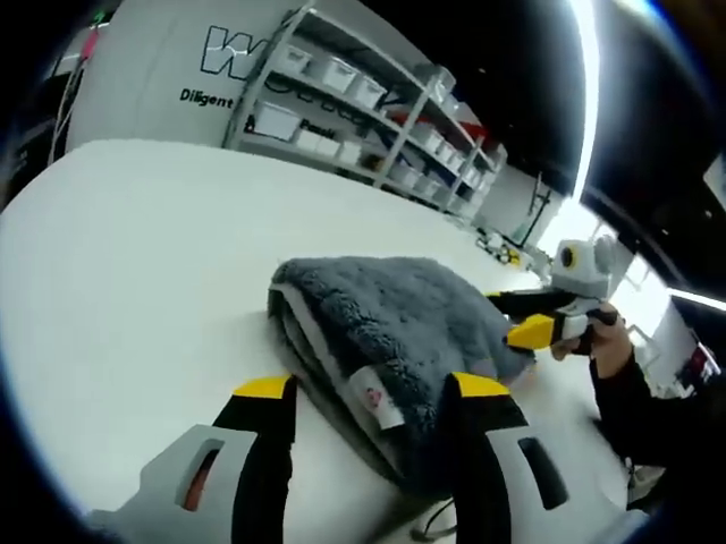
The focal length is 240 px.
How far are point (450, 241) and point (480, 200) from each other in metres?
4.549

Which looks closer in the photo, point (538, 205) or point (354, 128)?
point (354, 128)

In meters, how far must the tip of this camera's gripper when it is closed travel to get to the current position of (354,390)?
0.028

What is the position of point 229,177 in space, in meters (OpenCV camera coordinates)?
(-0.253, -0.173, 0.368)

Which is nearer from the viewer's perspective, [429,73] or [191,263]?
[191,263]

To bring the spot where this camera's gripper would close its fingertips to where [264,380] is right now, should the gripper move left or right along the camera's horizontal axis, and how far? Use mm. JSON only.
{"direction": "left", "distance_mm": 47}

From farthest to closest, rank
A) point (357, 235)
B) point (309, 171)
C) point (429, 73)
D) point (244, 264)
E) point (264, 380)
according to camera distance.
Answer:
point (429, 73) > point (309, 171) > point (357, 235) > point (244, 264) > point (264, 380)

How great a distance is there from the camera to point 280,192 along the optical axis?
1.358 ft

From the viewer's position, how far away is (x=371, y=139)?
2.725 m

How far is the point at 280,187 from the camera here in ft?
1.430

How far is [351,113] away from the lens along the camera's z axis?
2.342 m

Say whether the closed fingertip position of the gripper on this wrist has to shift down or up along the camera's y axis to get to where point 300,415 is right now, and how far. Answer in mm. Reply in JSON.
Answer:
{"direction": "down", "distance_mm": 28}

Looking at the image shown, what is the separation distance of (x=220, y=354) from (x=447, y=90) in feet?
10.324

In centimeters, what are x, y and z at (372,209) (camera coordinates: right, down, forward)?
(1.5, -16.4, 62.0)

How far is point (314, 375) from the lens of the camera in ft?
0.453

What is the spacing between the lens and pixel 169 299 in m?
0.122

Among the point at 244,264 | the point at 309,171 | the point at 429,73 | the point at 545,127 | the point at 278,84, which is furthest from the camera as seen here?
the point at 545,127

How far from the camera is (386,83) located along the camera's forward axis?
2194 mm

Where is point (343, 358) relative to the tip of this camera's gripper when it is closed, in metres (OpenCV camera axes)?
(-0.008, -0.011, -0.020)

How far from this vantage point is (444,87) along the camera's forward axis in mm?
2063

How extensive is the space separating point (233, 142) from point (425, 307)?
183.8cm

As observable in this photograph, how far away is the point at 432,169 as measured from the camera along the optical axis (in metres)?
3.752

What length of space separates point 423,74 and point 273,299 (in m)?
3.031

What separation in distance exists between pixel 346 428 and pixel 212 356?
8.7cm

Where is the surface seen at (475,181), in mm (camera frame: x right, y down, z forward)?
(1880, -1547, 3663)

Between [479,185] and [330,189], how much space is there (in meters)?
4.063

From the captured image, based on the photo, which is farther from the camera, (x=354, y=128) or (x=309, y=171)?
(x=354, y=128)
